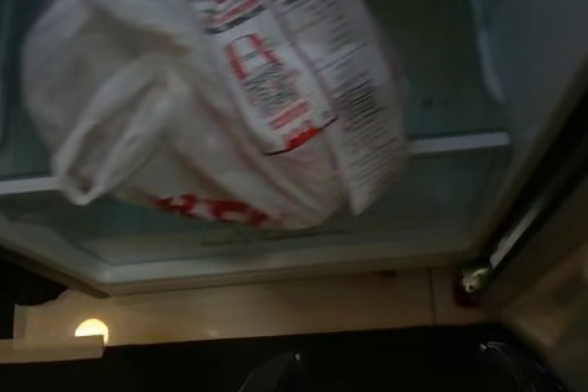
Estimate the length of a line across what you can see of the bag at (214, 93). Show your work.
True span: about 22.7 cm
Opposite edges: (22, 93), (401, 93)
Apparent span = 401 - 22 = 379 px
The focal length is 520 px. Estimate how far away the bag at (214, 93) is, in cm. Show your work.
Depth = focal length * true span / apparent span = 520 * 22.7 / 379 = 31.1 cm
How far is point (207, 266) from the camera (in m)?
0.660
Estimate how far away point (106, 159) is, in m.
0.324
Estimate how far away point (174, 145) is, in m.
0.326
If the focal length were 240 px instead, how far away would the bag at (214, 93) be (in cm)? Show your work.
Depth = focal length * true span / apparent span = 240 * 22.7 / 379 = 14.4 cm
